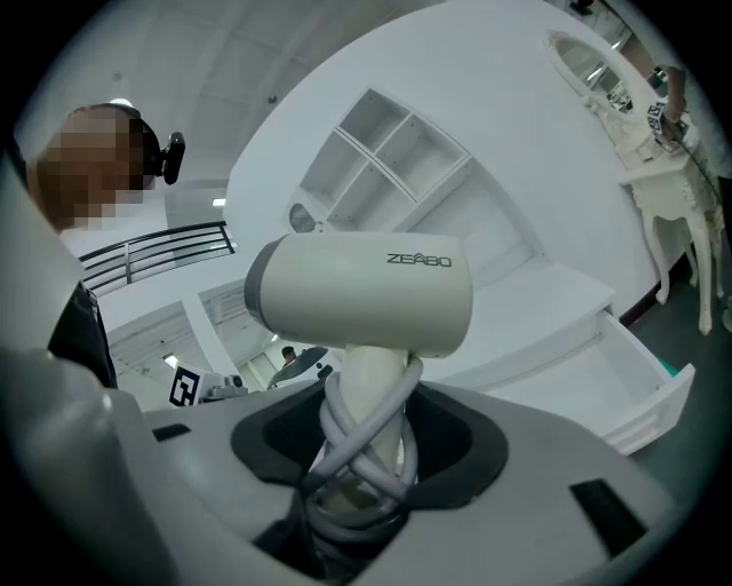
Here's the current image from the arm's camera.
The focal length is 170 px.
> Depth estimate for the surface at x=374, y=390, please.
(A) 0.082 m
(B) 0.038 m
A
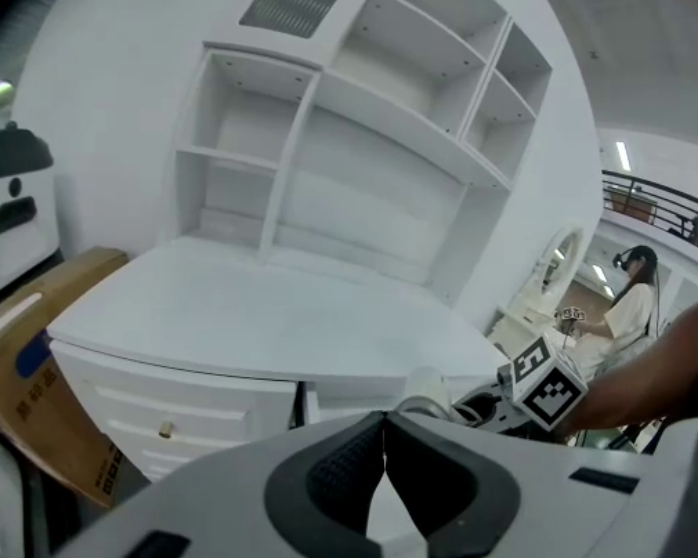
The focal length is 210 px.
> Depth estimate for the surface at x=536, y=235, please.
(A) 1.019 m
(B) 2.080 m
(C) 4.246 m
A
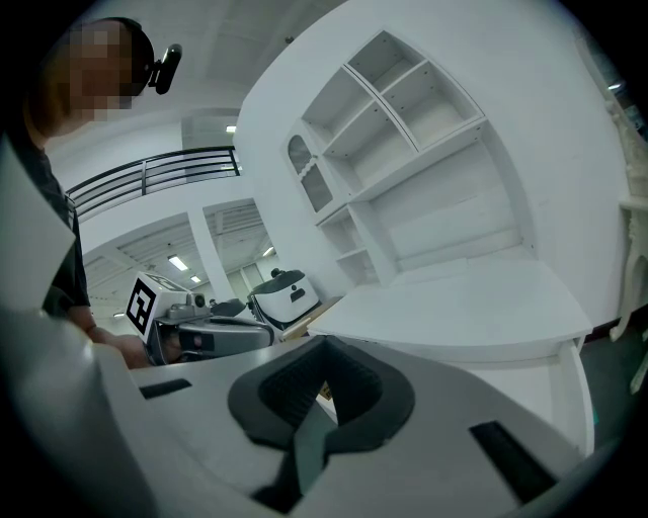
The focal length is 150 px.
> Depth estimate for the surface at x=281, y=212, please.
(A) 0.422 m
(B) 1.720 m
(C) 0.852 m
B
